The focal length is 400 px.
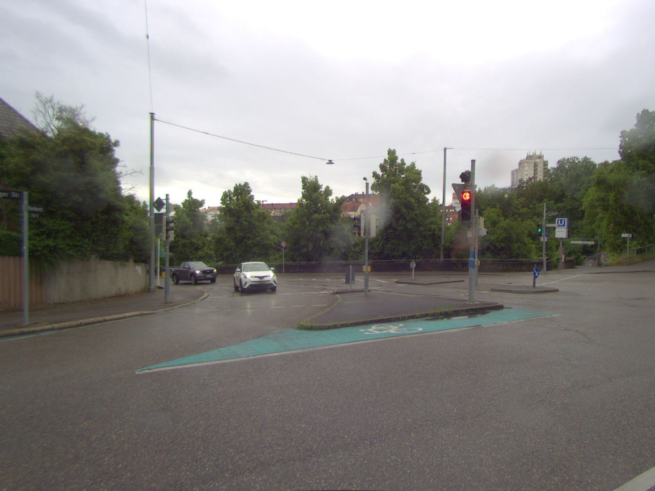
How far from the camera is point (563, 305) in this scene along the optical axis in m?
10.5

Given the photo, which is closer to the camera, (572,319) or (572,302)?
(572,319)

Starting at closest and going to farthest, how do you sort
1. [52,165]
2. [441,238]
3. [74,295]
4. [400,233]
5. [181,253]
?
[52,165]
[74,295]
[441,238]
[400,233]
[181,253]

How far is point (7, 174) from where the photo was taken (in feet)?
42.4

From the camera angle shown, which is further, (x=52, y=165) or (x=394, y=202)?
(x=394, y=202)

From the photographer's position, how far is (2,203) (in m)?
19.5

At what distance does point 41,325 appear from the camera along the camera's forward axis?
929 cm

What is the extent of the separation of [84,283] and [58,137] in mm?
5399

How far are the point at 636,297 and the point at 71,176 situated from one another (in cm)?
1821

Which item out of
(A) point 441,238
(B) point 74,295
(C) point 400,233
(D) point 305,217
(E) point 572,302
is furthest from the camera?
(D) point 305,217

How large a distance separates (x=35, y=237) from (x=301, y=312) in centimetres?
917

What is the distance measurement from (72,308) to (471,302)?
1148 cm

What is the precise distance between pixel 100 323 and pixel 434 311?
8.10 m

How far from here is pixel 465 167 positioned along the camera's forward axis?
11.2m

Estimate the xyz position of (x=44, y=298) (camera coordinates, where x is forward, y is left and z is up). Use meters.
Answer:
(13.98, 9.46, -1.70)

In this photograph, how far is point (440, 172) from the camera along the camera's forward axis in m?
31.5

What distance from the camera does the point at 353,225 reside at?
1584 centimetres

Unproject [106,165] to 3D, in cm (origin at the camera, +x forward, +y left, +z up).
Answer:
(1534, 815, 284)

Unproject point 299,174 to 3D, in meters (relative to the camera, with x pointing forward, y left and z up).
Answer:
(40.21, 2.72, 6.73)

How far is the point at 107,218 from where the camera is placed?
16.4 meters

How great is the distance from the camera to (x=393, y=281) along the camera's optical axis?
70.1 feet

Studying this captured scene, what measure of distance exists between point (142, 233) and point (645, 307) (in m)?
19.1

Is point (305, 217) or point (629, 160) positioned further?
point (305, 217)
